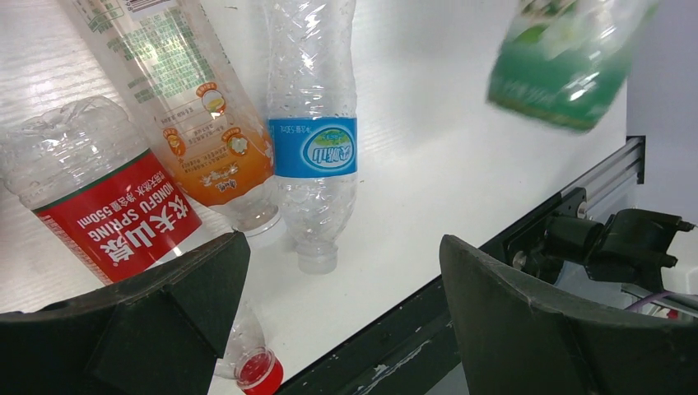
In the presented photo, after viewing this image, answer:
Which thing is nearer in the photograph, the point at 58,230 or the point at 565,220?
the point at 58,230

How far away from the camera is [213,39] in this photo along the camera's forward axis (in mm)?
202

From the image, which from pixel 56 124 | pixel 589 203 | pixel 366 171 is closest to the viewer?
pixel 56 124

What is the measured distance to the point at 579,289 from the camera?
24.49 inches

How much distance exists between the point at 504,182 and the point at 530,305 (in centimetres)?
41.1

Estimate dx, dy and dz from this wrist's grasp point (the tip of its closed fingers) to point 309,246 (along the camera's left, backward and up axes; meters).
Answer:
(0.030, -0.126, -0.018)

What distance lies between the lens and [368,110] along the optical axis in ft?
1.055

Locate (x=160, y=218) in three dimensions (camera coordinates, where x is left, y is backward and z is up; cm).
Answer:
(10.6, -19.5, -0.9)

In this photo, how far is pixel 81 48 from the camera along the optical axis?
0.208 metres

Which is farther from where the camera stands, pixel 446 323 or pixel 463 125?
pixel 446 323

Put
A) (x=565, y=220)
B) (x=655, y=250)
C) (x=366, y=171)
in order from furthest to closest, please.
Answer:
1. (x=565, y=220)
2. (x=655, y=250)
3. (x=366, y=171)

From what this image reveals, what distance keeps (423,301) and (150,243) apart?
1.006 ft

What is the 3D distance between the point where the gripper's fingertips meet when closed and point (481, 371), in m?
0.071

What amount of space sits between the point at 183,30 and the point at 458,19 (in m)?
0.277

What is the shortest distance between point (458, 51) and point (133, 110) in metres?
0.304

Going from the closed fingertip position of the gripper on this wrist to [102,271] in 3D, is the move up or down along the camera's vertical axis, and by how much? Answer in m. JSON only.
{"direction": "down", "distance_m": 0.021}

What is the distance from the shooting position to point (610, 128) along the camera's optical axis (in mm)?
580

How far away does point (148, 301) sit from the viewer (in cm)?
7.9

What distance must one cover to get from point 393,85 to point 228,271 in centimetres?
25.6

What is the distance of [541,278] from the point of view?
1.736 feet

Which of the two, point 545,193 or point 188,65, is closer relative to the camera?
point 188,65

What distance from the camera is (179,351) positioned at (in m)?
0.092

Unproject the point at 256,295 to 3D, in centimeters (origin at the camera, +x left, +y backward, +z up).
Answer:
(8.2, -29.9, -7.9)

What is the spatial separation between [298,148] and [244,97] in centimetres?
4.6

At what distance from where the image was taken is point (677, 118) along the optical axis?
1.948ft

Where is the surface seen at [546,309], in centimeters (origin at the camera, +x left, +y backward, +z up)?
(-3.9, -7.2, -2.2)

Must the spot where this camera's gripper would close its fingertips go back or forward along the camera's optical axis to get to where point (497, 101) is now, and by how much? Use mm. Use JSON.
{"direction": "forward", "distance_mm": 42}
